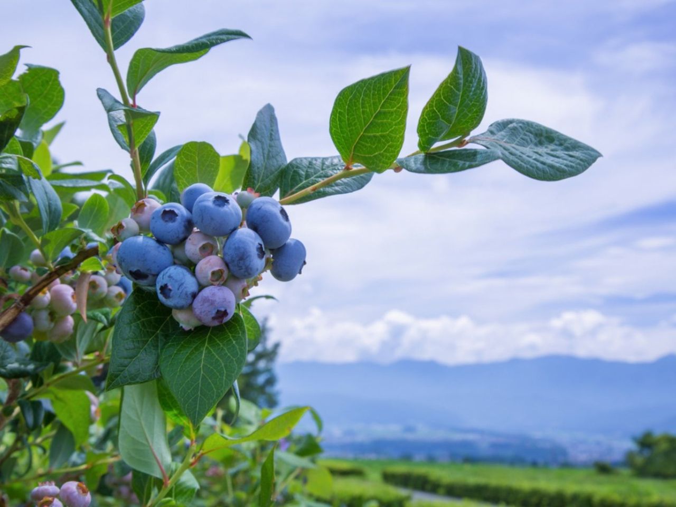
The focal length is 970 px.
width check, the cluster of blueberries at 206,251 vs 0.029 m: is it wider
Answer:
Yes.
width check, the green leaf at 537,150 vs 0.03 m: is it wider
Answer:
No.
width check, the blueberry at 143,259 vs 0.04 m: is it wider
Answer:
No.
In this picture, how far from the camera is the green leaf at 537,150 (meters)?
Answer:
About 0.310 m.
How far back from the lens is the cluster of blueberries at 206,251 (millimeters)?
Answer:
About 285 mm.
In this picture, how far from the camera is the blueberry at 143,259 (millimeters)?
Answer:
About 282 mm.
